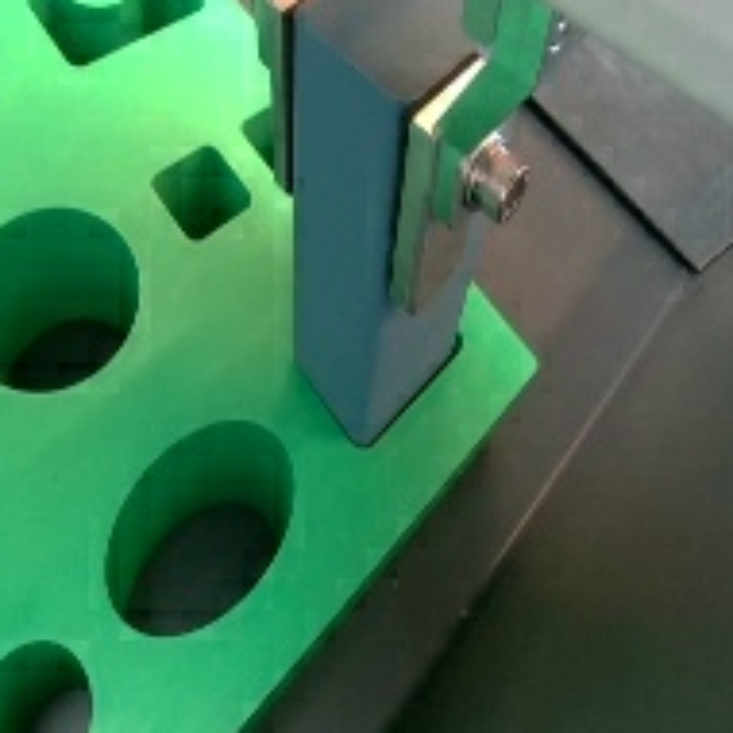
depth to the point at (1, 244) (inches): 7.3
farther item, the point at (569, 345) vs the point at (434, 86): point at (569, 345)
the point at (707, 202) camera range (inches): 12.2
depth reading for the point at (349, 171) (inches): 5.1
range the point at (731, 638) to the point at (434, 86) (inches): 4.0
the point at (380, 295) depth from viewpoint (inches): 5.7
